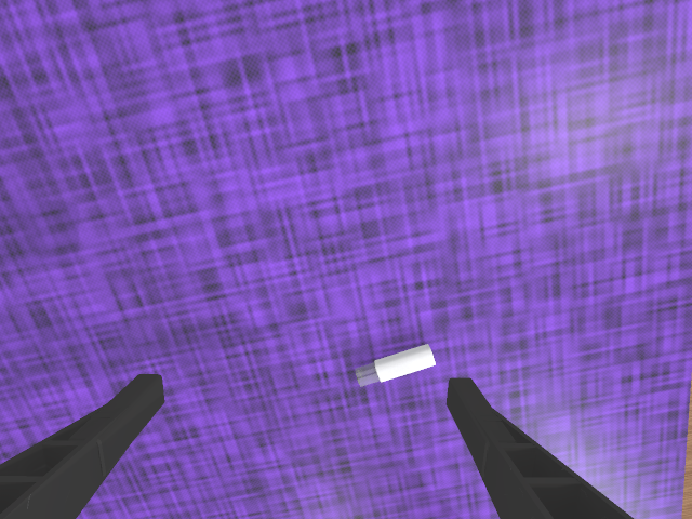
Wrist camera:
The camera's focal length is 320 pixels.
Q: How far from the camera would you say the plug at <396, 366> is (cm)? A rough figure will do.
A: approximately 23 centimetres
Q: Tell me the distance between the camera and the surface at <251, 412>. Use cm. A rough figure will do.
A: approximately 25 centimetres
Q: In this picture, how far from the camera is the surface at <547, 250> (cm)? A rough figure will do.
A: approximately 22 centimetres
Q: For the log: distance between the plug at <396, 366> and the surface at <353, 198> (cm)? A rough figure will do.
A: approximately 12 centimetres
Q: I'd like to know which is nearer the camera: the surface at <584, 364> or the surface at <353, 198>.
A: the surface at <353, 198>
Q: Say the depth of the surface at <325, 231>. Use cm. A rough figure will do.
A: approximately 22 centimetres
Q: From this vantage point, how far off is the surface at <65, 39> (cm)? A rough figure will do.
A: approximately 18 centimetres
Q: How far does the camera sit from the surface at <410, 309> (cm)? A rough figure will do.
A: approximately 23 centimetres
